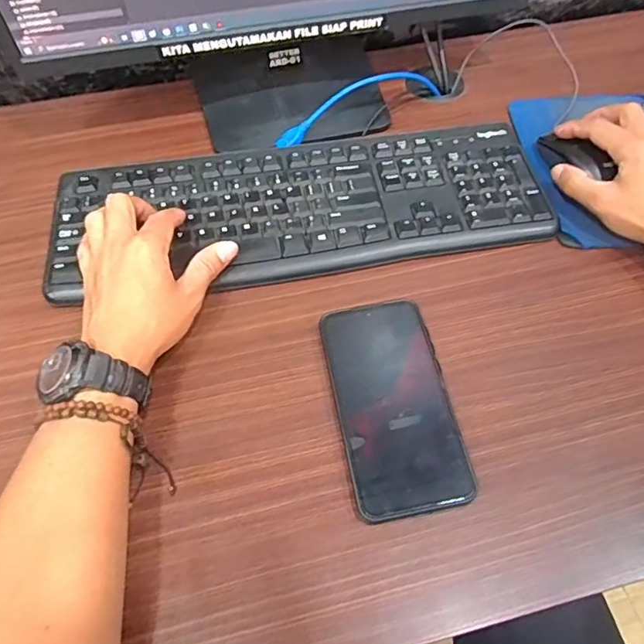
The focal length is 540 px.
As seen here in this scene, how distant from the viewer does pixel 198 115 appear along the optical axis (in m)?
0.582

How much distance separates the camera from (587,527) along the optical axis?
0.342m

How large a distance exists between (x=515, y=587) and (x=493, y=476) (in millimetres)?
69

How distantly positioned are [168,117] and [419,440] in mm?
441

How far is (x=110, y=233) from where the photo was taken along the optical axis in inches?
15.74

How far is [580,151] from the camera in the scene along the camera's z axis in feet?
1.579

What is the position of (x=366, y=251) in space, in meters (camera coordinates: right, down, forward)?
(0.038, -0.060, 0.455)

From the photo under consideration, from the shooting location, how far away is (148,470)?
36.9 centimetres

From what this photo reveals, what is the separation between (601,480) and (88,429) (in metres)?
0.336

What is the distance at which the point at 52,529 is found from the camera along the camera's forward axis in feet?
0.960

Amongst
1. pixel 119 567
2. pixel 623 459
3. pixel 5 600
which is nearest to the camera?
pixel 5 600

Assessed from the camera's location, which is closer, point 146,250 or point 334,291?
point 146,250

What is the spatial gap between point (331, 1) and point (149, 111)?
226 mm

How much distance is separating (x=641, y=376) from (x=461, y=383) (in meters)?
0.138

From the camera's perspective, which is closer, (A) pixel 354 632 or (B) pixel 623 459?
(A) pixel 354 632

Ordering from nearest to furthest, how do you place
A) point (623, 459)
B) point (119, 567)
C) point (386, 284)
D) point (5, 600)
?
1. point (5, 600)
2. point (119, 567)
3. point (623, 459)
4. point (386, 284)

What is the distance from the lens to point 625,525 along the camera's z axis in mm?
343

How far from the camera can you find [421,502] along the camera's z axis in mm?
343

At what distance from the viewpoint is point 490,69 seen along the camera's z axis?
24.36 inches

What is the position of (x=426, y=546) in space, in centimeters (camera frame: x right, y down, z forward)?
(6.6, 14.3, 33.7)

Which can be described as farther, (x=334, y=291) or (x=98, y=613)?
(x=334, y=291)

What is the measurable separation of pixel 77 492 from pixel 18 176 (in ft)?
1.248

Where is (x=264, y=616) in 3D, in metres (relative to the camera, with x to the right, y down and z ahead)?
(-0.034, 0.177, 0.321)
